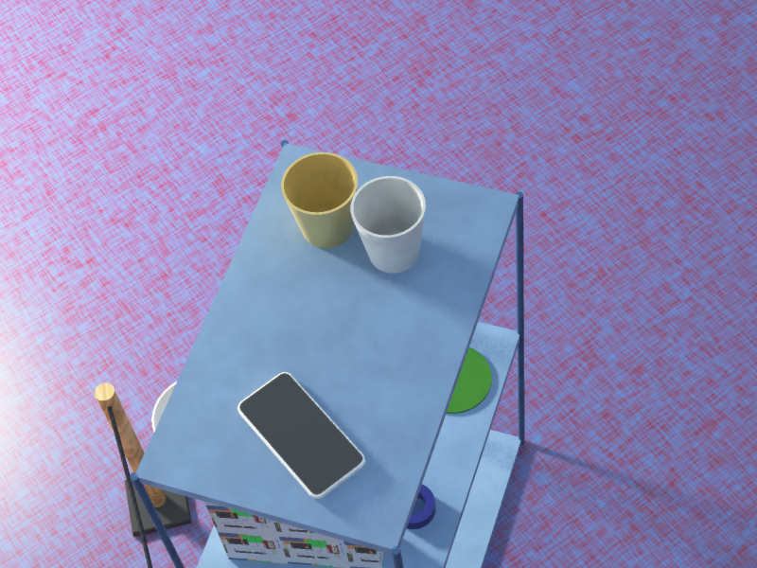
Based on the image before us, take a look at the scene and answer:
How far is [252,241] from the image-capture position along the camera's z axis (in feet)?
5.90

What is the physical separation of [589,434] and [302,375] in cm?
77.4

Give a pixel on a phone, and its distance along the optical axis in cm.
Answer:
[301,434], 164.8 cm

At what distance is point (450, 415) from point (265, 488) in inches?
17.34

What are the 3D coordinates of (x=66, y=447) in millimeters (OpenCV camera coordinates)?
(-488, 255, 2407)

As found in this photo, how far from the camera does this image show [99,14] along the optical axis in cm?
289.5

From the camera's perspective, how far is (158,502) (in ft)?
7.58

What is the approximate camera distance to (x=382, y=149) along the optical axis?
2.67 meters

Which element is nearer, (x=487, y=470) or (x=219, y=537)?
(x=219, y=537)

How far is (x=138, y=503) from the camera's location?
7.638 feet

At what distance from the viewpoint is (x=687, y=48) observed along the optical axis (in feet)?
8.97

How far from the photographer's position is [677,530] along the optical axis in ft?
7.38

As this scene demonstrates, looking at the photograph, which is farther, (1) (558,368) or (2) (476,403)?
(1) (558,368)

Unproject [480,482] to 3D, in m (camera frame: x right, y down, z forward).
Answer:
(0.152, 0.296, 2.300)

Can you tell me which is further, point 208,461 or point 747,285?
point 747,285

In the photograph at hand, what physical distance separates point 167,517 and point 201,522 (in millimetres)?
50

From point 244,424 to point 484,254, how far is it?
33.8 centimetres

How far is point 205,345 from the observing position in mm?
1729
